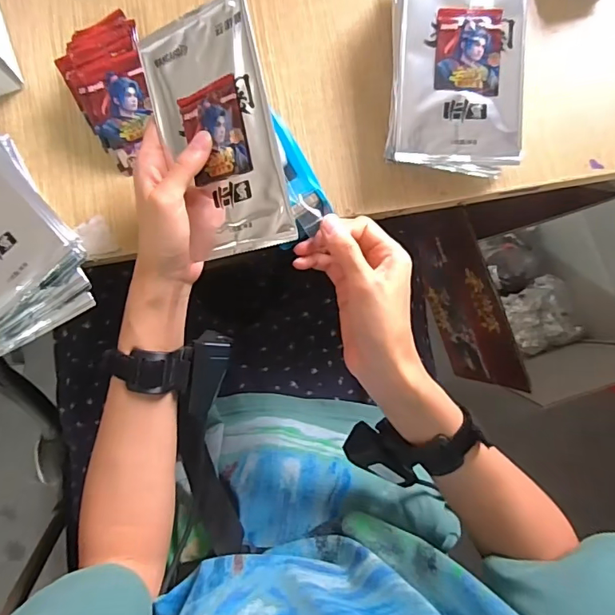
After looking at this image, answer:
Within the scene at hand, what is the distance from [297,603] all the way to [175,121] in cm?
36.9

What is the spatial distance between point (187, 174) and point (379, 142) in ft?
0.611

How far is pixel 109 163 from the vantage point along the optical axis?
410 millimetres

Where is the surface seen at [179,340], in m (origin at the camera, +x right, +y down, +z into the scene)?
(-0.111, 0.028, 0.397)

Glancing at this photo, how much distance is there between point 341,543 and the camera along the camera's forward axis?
0.398m

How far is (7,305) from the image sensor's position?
376 mm

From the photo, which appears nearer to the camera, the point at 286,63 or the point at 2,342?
the point at 2,342

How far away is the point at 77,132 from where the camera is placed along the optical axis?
41.1 cm

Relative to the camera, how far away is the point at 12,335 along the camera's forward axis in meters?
0.393

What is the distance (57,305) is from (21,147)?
14.8 centimetres

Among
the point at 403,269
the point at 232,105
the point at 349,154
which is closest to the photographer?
the point at 232,105

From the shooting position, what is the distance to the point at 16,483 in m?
1.133

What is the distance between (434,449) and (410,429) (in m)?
0.023

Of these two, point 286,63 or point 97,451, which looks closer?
point 97,451

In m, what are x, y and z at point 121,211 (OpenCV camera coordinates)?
(-0.168, -0.087, 0.409)

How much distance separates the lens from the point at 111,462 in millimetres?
382

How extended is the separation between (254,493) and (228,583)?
96 millimetres

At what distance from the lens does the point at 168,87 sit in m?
0.354

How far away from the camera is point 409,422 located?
0.380 m

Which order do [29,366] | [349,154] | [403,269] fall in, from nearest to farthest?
1. [403,269]
2. [349,154]
3. [29,366]

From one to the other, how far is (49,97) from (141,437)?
31.9cm

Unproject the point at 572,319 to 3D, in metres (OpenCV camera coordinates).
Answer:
(0.601, 0.023, 1.142)

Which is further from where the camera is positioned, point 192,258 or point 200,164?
point 192,258
